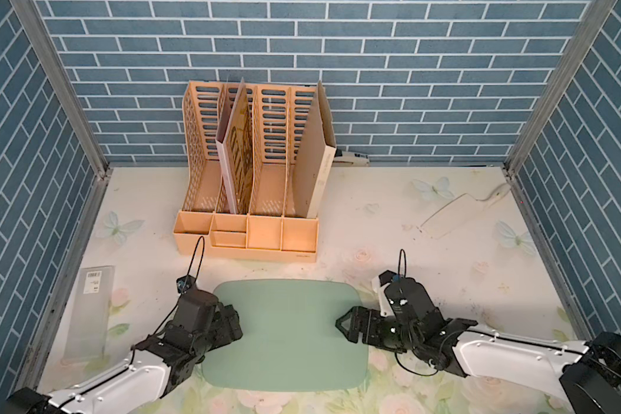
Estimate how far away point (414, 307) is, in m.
0.697
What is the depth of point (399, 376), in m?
0.864
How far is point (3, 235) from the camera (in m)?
0.853
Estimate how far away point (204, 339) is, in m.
0.759
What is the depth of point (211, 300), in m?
0.723
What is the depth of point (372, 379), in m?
0.859
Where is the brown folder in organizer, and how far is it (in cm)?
(236, 171), 95.6 cm
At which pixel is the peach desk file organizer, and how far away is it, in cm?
(253, 174), 106.1 cm
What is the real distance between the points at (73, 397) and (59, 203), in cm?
70.7
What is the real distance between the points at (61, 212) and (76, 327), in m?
0.309
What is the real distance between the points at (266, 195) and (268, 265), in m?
0.216
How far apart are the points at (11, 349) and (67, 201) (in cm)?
37.5
